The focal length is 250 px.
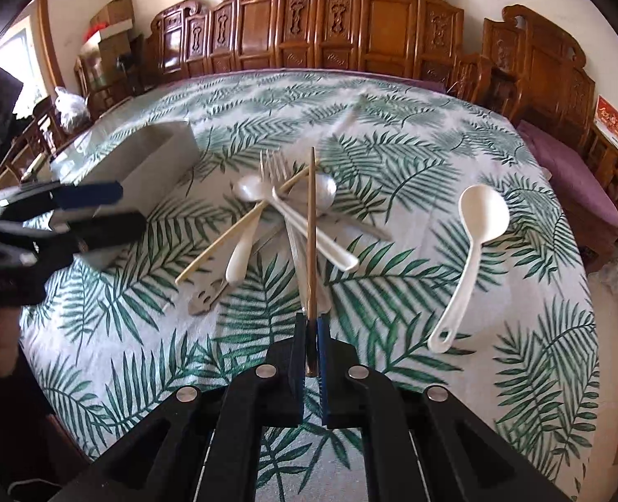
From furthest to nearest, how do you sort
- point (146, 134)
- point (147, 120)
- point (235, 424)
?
point (147, 120), point (146, 134), point (235, 424)

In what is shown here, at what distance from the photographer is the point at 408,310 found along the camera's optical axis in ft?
0.54

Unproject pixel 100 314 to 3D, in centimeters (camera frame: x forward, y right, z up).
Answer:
(16.8, -19.0, -5.5)

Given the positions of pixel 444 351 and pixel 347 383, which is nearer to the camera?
pixel 347 383

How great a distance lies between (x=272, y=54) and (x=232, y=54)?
10.69 inches

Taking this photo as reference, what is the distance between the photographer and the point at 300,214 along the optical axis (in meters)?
0.21

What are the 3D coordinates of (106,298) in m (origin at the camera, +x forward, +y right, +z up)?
(0.177, -0.189, -0.042)

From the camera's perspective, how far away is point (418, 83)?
2.780ft

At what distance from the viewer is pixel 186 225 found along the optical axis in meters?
0.23

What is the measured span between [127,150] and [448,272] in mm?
425

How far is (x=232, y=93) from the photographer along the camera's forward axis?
0.49 metres

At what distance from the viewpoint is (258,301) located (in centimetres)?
17.4

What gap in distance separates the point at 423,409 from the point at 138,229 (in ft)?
0.49

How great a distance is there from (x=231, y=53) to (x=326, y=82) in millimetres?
1119

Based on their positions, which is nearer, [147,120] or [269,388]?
[269,388]

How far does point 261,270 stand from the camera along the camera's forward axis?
7.47 inches

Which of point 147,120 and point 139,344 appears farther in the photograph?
point 147,120

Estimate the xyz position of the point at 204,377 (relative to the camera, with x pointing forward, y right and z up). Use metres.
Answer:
(0.140, -0.068, -0.082)

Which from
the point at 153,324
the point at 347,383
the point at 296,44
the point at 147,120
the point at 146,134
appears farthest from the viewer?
the point at 296,44

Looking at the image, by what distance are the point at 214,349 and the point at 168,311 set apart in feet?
0.17

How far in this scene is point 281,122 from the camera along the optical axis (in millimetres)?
350

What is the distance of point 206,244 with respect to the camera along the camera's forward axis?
0.685 feet

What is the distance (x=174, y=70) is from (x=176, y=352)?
1962 millimetres
